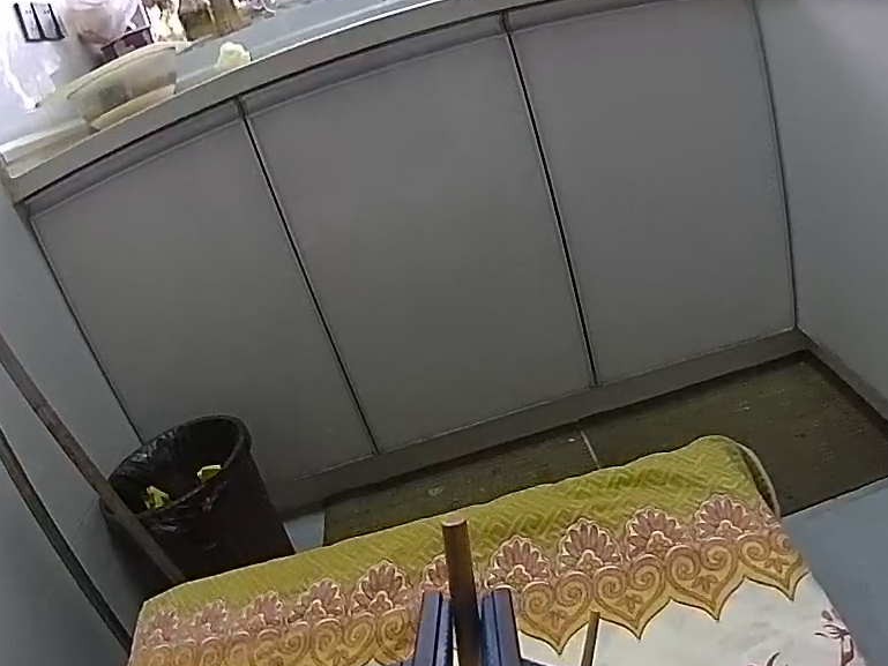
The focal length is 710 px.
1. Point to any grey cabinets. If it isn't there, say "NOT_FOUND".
(536,209)
